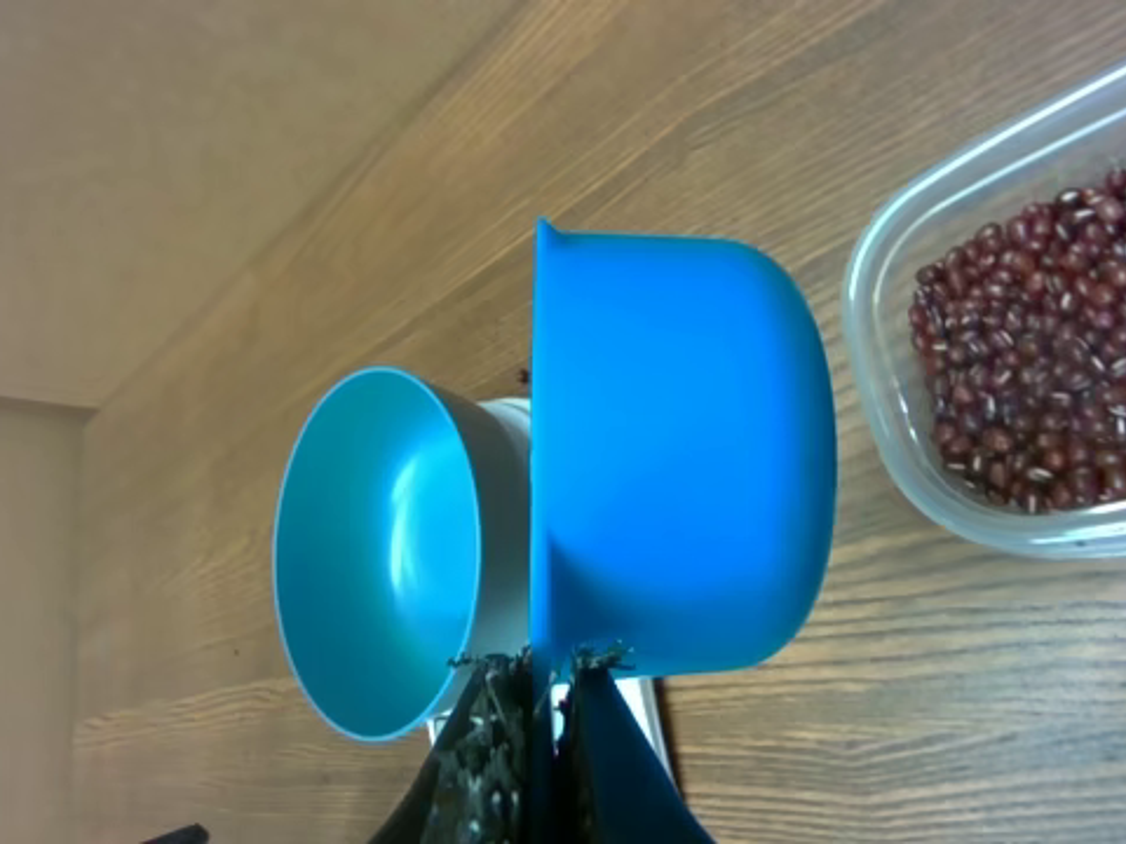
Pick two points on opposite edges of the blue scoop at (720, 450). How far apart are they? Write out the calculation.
True size ≈ 4.1 cm
Edge pixels: (533, 447), (836, 453)
Apparent size = √((836 - 533)² + (453 - 447)²) = 303 px
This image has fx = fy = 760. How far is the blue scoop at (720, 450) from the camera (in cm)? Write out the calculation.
Distance from the camera = focal length × true size / apparent size = 760 × 4.1 / 303 = 10.3 cm
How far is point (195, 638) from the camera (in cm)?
68.0
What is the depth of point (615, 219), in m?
0.40
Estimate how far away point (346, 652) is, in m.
0.39
